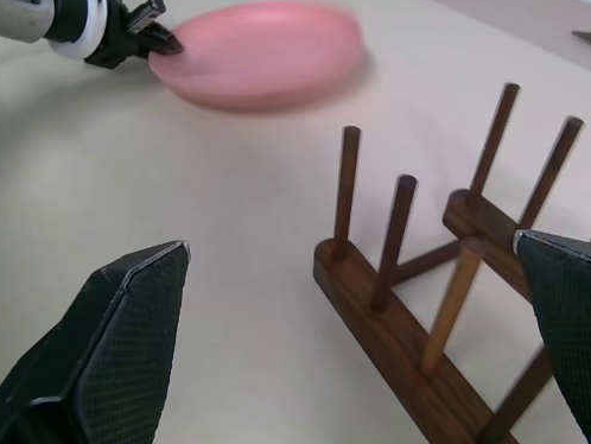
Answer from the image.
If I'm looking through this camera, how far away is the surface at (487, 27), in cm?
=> About 53.4 cm from the camera.
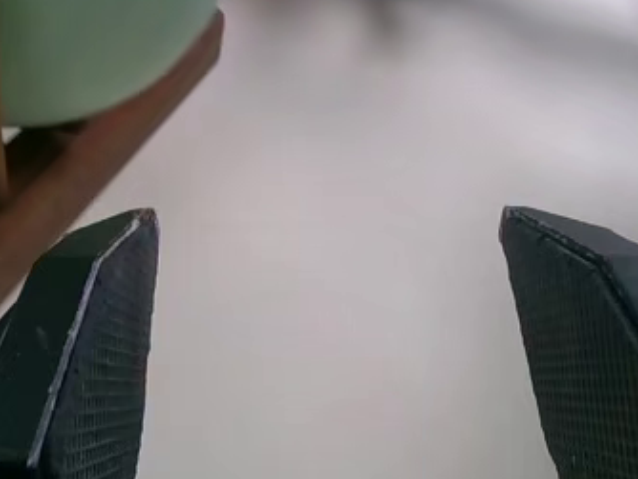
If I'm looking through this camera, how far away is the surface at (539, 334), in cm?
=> About 9.6 cm from the camera.
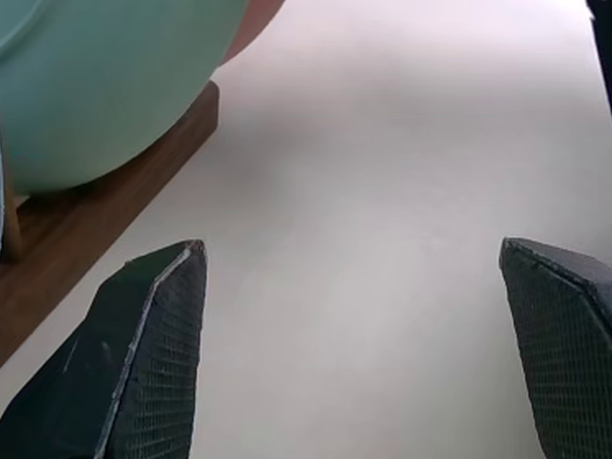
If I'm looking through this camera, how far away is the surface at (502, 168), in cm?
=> About 31.4 cm from the camera.
